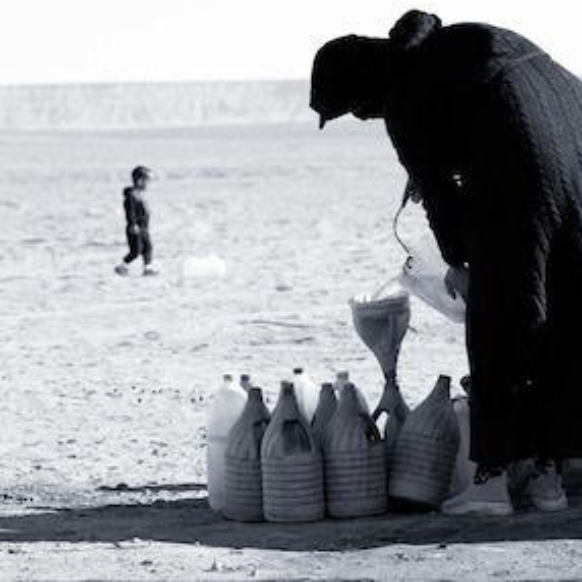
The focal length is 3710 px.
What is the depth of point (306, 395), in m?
12.455
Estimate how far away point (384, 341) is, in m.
12.553
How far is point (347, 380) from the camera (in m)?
12.142
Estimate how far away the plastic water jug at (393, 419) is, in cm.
1233.8
